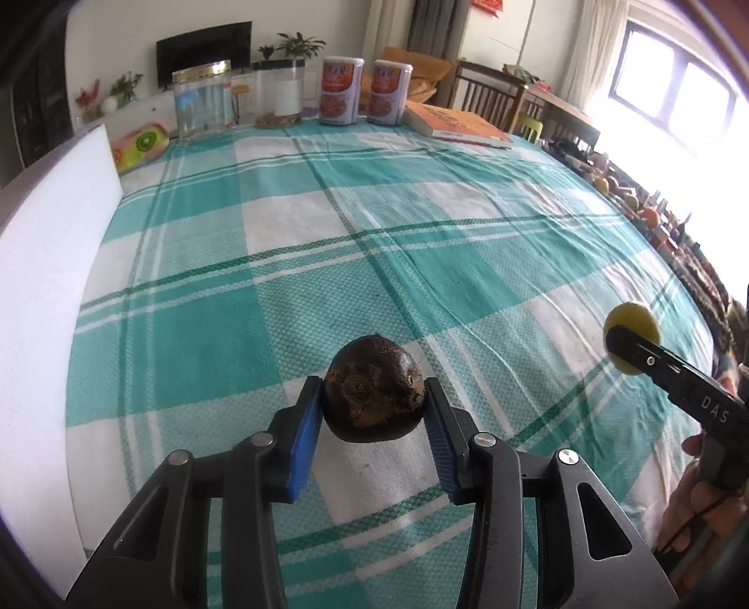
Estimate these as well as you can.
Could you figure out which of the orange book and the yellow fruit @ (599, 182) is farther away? yellow fruit
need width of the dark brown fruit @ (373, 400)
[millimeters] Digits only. 37
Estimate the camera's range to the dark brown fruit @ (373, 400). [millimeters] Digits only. 96
